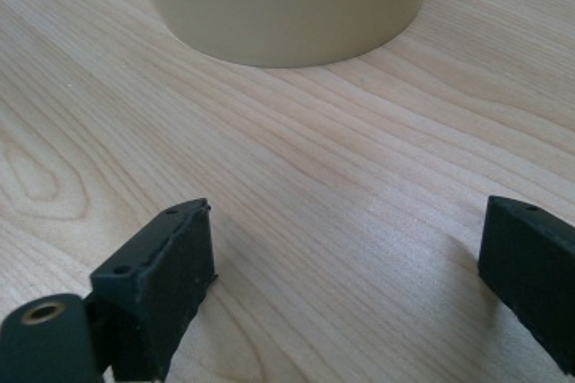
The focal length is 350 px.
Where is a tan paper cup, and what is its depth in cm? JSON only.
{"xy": [286, 34], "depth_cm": 12.8}
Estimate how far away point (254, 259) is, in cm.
10.3
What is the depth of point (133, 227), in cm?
10.8
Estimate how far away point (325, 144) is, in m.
0.123
